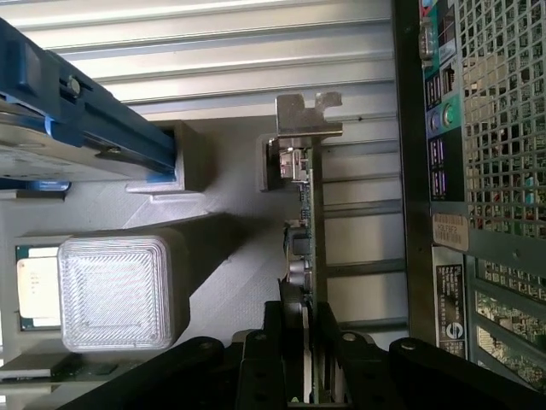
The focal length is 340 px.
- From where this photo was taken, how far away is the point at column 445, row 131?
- Approx. 18.4 cm
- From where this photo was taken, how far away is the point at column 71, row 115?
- Approx. 9.4 cm
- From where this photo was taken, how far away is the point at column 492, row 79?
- Approx. 14.2 cm
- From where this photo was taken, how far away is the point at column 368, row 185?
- Approx. 22.2 cm
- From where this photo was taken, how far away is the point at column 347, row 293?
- Approx. 22.4 cm
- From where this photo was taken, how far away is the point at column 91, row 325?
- Approx. 8.0 cm
